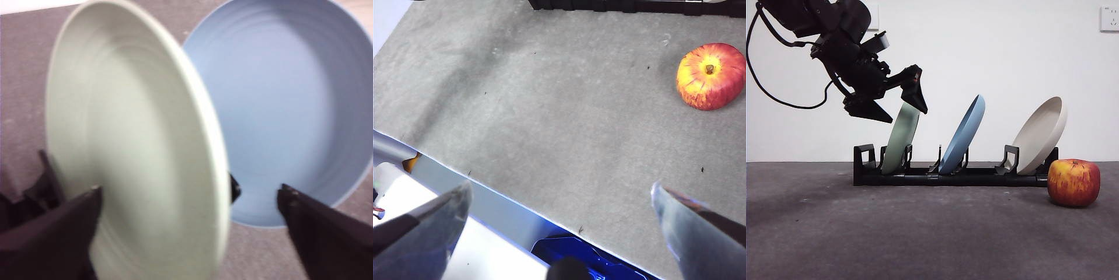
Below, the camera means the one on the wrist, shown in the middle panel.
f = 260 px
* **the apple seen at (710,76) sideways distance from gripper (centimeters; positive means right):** 15.7
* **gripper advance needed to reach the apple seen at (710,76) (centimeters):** 17.2
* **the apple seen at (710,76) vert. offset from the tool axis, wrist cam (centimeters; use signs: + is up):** 3.3
